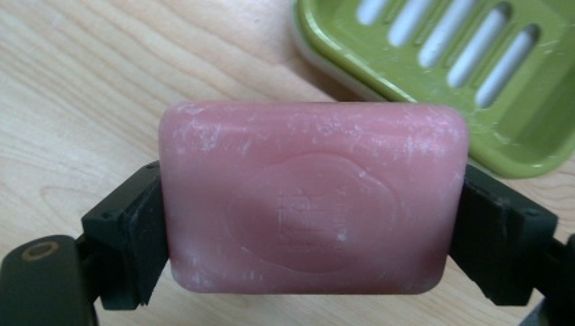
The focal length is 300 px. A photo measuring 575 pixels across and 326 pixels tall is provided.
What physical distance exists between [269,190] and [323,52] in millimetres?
71

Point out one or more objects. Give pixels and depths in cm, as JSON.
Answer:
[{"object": "green slotted soap dish", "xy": [468, 75], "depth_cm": 13.8}]

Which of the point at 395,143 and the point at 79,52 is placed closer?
the point at 395,143

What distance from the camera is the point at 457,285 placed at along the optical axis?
0.530 ft

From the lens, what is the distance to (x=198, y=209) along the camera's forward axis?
7.0 cm

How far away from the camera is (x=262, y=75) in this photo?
0.456ft

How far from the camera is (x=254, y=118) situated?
6.4 cm

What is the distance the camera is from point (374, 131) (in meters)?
0.06

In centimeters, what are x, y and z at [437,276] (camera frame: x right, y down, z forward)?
(3.9, 2.9, 7.5)

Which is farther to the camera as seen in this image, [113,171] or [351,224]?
[113,171]

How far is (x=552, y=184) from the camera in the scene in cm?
15.0

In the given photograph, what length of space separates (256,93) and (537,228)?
114mm

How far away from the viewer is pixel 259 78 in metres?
0.14

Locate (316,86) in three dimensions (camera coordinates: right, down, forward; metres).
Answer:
(0.014, -0.037, 0.140)

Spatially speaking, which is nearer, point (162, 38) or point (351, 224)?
point (351, 224)

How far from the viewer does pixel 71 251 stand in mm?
61

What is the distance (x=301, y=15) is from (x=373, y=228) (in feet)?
0.27

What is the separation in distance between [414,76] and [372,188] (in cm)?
9.2
